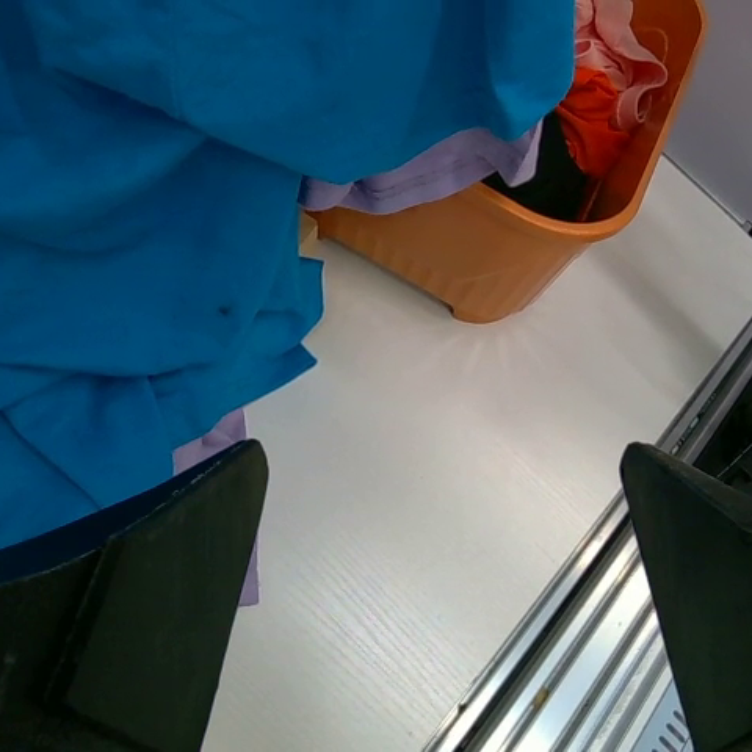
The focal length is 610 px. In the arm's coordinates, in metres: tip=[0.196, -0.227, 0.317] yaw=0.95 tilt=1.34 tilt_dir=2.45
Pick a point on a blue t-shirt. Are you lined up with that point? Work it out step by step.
Blue t-shirt: pixel (141, 204)
Going straight down, the gripper lands at: (314, 603)
Offset right in the image ≈ -0.122 m
Offset up in the image ≈ 0.165 m
Image right, in the arm's axes = (cos(yaw), sin(yaw)) = (cos(0.95), sin(0.95)) = (0.582, 0.813)
Image up, in the arm's axes = (-sin(yaw), cos(yaw)) = (-0.813, 0.582)
Move = offset right × image right + offset up × image up = -0.122 × (0.582, 0.813) + 0.165 × (-0.813, 0.582) = (-0.205, -0.003) m
Goal = tip + move = (0.196, -0.227) + (-0.205, -0.003) = (-0.009, -0.230) m
Distance to move = √((-0.205)² + (-0.003)²) = 0.205 m
Lined up (within 0.02 m)? 0.205 ≥ 0.02, so no
